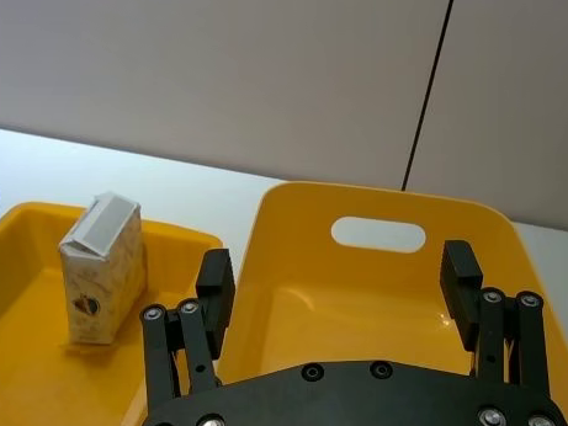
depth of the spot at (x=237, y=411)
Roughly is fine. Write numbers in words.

eleven centimetres

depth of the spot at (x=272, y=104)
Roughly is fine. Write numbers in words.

fifty-seven centimetres

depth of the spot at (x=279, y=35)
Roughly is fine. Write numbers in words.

fifty-two centimetres

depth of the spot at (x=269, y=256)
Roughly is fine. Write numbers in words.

forty-two centimetres

